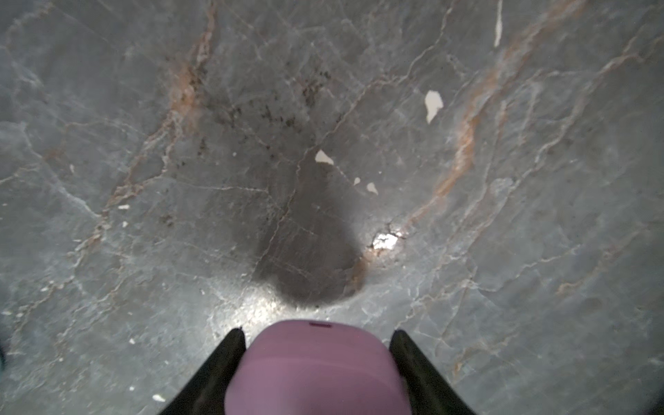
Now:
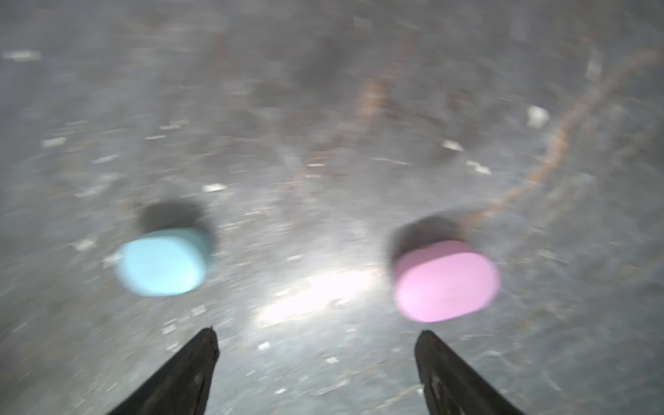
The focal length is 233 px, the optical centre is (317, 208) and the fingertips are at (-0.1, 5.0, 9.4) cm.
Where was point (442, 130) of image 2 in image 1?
[305, 137]
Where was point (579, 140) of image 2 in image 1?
[491, 135]
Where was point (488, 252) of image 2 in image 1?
[399, 292]
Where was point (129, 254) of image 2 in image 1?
out of view
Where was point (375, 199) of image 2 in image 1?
[226, 246]
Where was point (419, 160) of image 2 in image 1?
[280, 184]
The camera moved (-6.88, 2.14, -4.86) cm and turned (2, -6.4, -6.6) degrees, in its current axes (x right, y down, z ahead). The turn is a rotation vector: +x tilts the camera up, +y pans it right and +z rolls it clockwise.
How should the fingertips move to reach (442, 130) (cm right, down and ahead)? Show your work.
In image 1: (305, 137)
Lens distortion: small
Without the rotation = (305, 137) rotated by (-2, 6.4, 6.6) degrees = (339, 146)
Parallax in x = 339 - 442 = -103 px
Pixels from centre = 339 - 317 = 22 px
Depth = (focal length × move right - pixels from centre × move ahead) / parallax = (233 × (-6.88) - 22 × (-4.86)) / (-103) = (-1603.04 - (-106.92)) / (-103) = -1496.12 / (-103) = 14.5 cm
Right of the camera ≈ 7.8 cm
Down from the camera ≈ -4.5 cm
Offset = (right, down, depth) - fingertips = (7.8, -4.5, 14.5) - (-0.1, 5.0, 9.4) = (7.9, -9.5, 5.1) cm
Would closing now pinch that exact spot? no
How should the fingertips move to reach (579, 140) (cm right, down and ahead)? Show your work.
In image 1: (491, 135)
Lens distortion: small
Without the rotation = (491, 135) rotated by (-2, 6.4, 6.6) degrees = (541, 161)
Parallax in x = 541 - 579 = -38 px
Pixels from centre = 541 - 317 = 224 px
Depth = (focal length × move right - pixels from centre × move ahead) / parallax = (233 × (-6.88) - 224 × (-4.86)) / (-38) = (-1603.04 - (-1088.64)) / (-38) = -514.4 / (-38) = 13.5 cm
Right of the camera ≈ 15.2 cm
Down from the camera ≈ -3.6 cm
Offset = (right, down, depth) - fingertips = (15.2, -3.6, 13.5) - (-0.1, 5.0, 9.4) = (15.3, -8.6, 4.1) cm
Would closing now pinch that exact spot? no
